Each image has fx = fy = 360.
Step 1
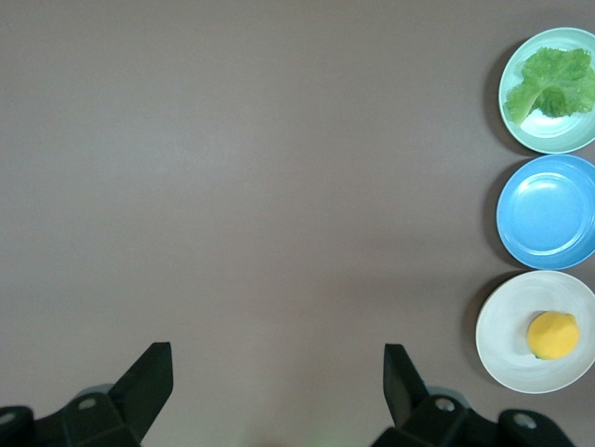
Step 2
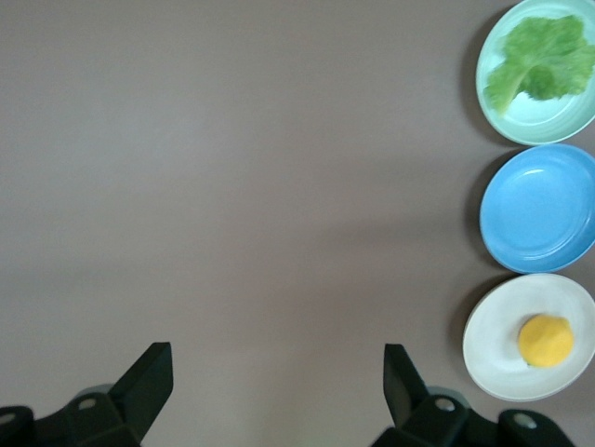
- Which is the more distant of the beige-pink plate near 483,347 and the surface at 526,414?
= beige-pink plate near 483,347
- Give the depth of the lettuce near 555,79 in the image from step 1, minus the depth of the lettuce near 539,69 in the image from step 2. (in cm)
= 9.0
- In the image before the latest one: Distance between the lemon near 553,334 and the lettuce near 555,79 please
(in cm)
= 42.5
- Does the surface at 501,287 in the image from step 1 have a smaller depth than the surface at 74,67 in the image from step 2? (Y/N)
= N
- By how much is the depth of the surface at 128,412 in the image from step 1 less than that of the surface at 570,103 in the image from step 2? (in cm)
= 40.9
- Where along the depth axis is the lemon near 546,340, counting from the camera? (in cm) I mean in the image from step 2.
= 55.9
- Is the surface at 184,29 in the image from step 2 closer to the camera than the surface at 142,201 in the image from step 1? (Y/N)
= Y
